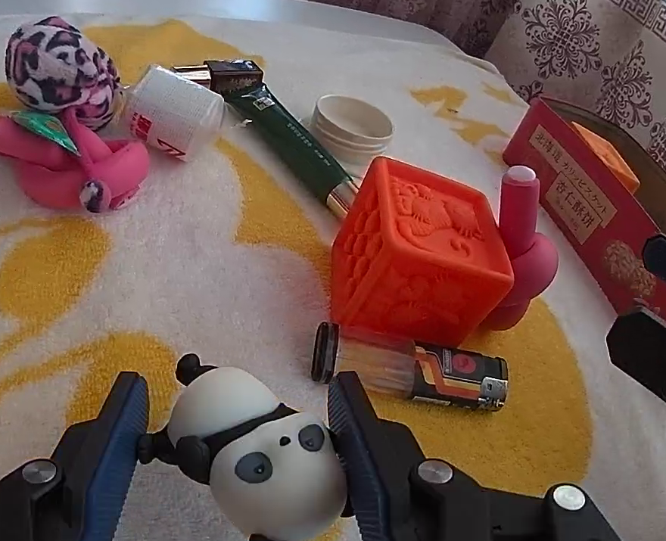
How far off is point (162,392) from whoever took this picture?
Approximately 13.9 centimetres
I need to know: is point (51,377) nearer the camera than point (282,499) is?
No
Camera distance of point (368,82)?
Approximately 36.4 centimetres
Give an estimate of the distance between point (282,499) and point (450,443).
Approximately 9.7 centimetres
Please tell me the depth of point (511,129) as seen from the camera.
Approximately 41.0 centimetres
